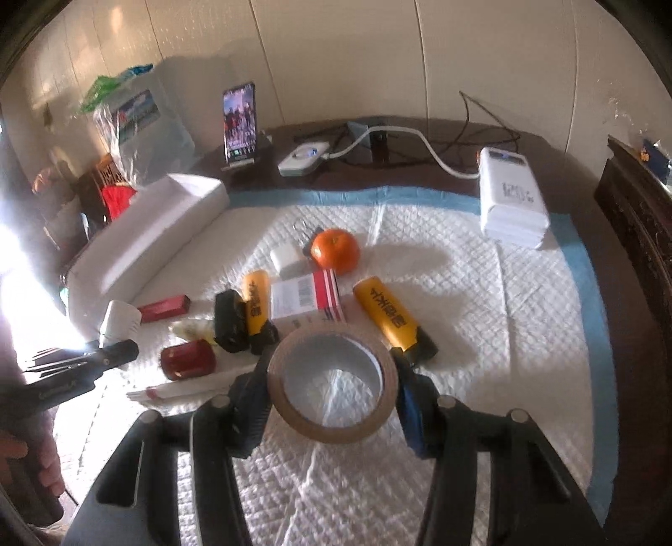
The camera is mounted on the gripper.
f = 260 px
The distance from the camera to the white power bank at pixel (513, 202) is one hundred eighty-nine millimetres.
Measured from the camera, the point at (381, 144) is three hundred ninety-four millimetres away.
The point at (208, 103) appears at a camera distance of six hundred seven millimetres.
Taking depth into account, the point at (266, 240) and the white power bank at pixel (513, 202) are two hundred fifty-six millimetres apart.
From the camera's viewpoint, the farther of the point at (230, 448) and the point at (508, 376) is the point at (508, 376).
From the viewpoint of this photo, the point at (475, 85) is three hundred ninety millimetres away.
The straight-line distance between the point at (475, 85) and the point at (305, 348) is six hundred forty-seven millimetres.
